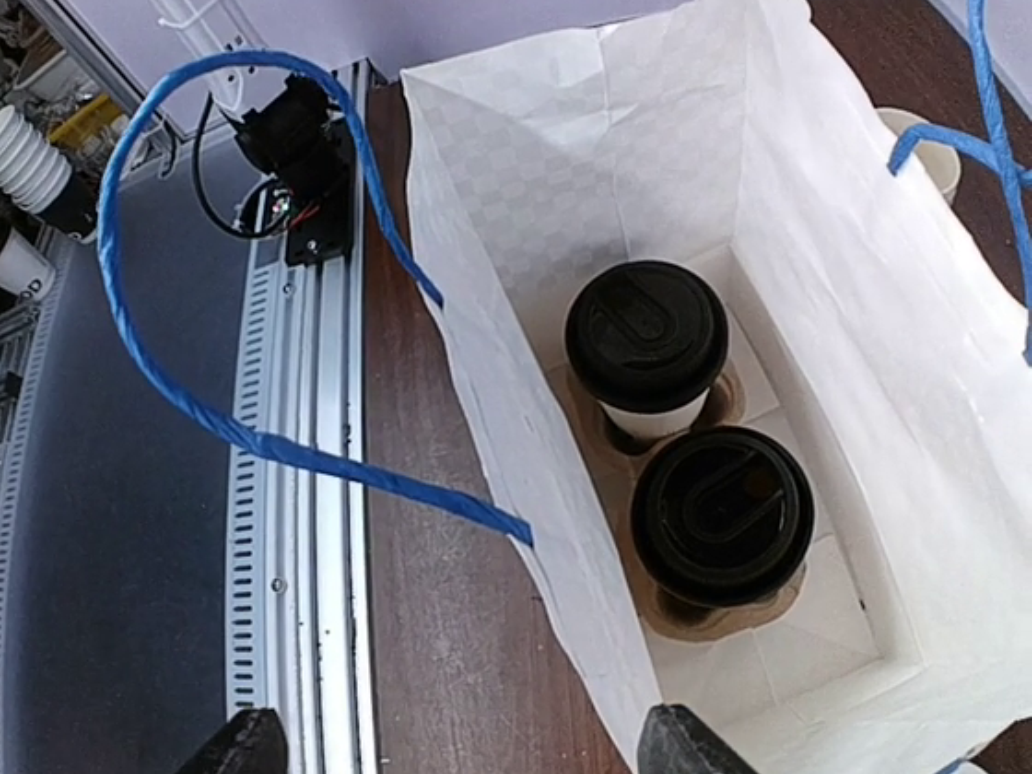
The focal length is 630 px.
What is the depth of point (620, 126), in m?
0.258
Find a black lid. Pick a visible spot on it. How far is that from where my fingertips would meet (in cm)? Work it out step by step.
Where the fingertips would meet: at (461, 746), depth ~ 9.2 cm
Black lid: at (645, 325), depth ~ 31.2 cm
Forward = object depth - fingertip depth = 31.2 - 9.2 = 22.0 cm
Right of the fingertips ~ 9.9 cm
Down from the fingertips ~ -9.9 cm
Total distance = sqrt(forward**2 + right**2 + down**2) = sqrt(22.0**2 + 9.9**2 + (-9.9)**2) = 26.1 cm
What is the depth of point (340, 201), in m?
0.581
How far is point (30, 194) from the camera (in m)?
0.629
